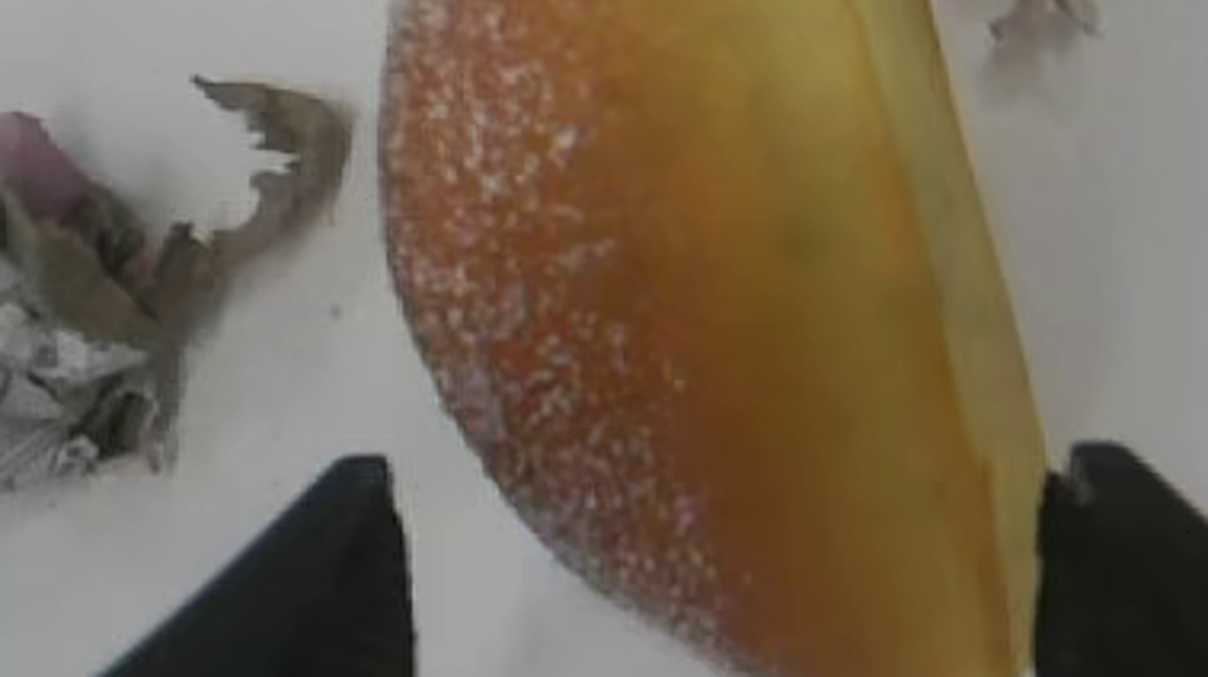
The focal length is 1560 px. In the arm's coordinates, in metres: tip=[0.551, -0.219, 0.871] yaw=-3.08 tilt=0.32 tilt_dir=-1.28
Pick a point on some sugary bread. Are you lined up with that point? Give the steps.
Sugary bread: at (695, 167)
Spot straight below the gripper: (731, 408)
Error right in the image ≈ -0.003 m
Error up in the image ≈ 0.022 m
Image right, in the arm's axes = (cos(yaw), sin(yaw)) = (cos(-3.08), sin(-3.08)) = (-0.998, -0.062)
Image up, in the arm's axes = (-sin(yaw), cos(yaw)) = (0.062, -0.998)
Move = error right × image right + error up × image up = -0.003 × (-0.998, -0.062) + 0.022 × (0.062, -0.998) = (0.004, -0.022) m
Target = tip + move = (0.551, -0.219) + (0.004, -0.022) = (0.555, -0.241) m
Length of the move = √(0.004² + (-0.022)²) = 0.022 m
Lined up (within 0.02 m)? 0.022 ≥ 0.02, so no
